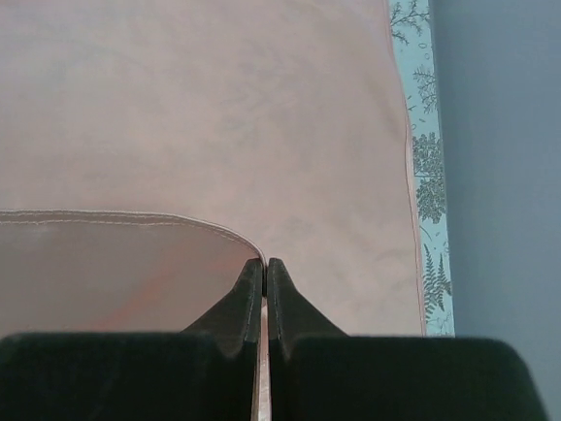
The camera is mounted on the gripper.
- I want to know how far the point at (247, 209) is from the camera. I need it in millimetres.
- roughly 273 millimeters
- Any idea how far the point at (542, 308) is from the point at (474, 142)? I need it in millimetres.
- roughly 178 millimeters
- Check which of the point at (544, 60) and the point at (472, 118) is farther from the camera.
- the point at (472, 118)
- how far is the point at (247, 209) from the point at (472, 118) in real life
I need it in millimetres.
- roughly 275 millimeters
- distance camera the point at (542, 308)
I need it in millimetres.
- roughly 371 millimeters
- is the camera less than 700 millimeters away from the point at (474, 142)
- yes
